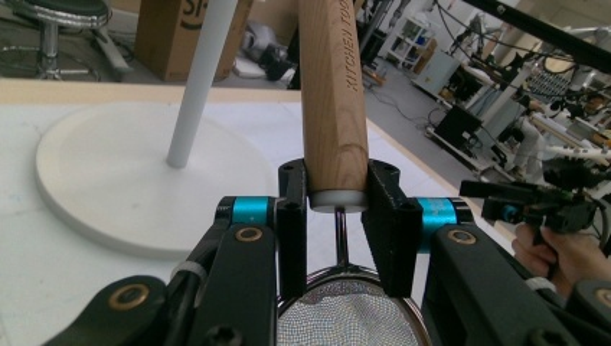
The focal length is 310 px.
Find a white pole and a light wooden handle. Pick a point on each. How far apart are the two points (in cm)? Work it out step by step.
White pole: pixel (196, 97), depth ≈ 26.3 cm
Light wooden handle: pixel (336, 154), depth ≈ 8.9 cm
Offset across the image ≈ 11.6 cm
Depth offset = 26.3 - 8.9 = 17.4 cm
Total distance = √(offset across the image² + depth offset²) = √(11.6² + 17.4²) = 20.9 cm
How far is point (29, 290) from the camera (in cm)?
17.9
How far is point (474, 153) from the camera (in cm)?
332.4
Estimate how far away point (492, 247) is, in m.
0.066
